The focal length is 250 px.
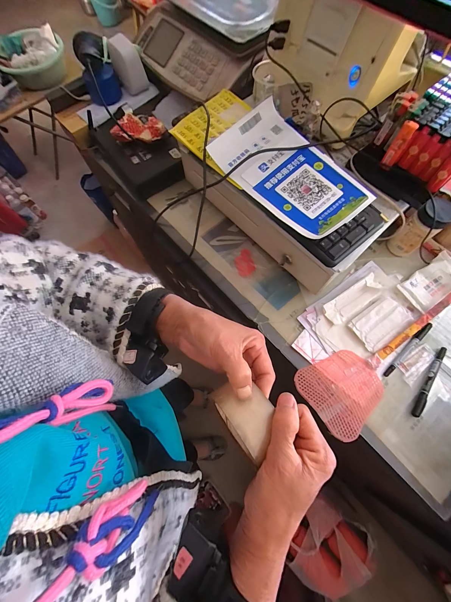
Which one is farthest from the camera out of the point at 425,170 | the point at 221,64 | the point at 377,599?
the point at 377,599

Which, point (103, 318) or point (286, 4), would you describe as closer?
point (103, 318)

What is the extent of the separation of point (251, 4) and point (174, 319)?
80.8 centimetres

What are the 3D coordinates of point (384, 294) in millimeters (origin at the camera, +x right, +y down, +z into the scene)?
(304, -12, 474)

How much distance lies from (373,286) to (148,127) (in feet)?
1.92

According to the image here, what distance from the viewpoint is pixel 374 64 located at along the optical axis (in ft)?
1.25

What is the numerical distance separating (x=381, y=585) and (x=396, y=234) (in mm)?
1264

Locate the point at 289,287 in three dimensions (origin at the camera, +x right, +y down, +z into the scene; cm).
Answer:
(13.0, -2.7, 50.3)

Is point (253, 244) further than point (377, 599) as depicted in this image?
No

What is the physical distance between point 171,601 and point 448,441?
0.45 meters

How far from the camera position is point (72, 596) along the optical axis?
14.6cm

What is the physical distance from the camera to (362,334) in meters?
0.45

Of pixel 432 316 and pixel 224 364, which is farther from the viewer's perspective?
pixel 432 316

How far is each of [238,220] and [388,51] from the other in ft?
1.08

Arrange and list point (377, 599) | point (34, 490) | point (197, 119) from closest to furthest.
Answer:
point (34, 490) < point (197, 119) < point (377, 599)

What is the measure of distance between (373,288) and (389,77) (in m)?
0.35

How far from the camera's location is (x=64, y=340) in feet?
0.71

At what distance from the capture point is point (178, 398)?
3.136 feet

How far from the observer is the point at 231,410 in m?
0.23

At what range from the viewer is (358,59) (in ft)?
1.27

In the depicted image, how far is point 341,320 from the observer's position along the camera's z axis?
0.46 m

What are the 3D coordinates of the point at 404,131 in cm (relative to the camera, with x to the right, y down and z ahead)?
(27.5, -25.9, 38.0)

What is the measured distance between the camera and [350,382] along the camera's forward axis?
433 mm
